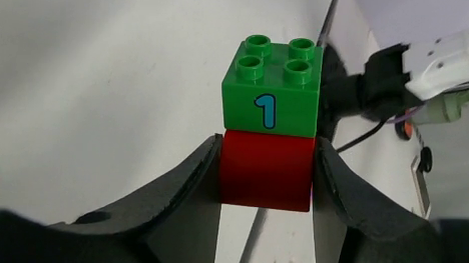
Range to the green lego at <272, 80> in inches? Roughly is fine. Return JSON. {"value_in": 5}
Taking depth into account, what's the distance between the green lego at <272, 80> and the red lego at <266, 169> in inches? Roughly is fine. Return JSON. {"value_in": 1}
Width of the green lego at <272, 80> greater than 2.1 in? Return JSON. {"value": false}
